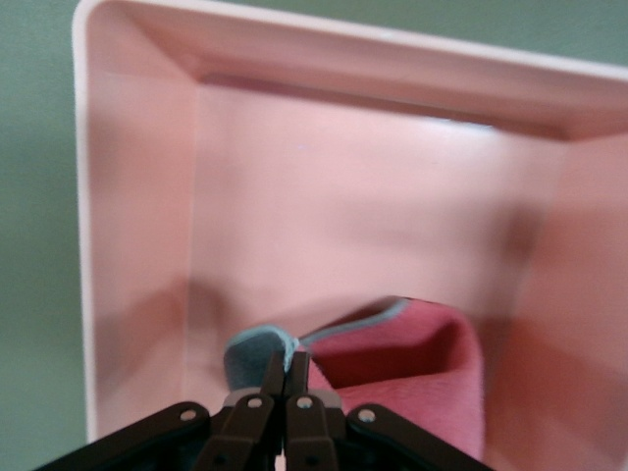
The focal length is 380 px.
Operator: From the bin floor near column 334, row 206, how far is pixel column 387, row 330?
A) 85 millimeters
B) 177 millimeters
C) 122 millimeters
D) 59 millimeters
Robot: A) 85 millimeters
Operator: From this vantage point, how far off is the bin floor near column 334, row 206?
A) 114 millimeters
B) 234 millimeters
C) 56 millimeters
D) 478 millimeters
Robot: B) 234 millimeters
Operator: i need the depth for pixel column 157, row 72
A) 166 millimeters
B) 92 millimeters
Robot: A) 166 millimeters
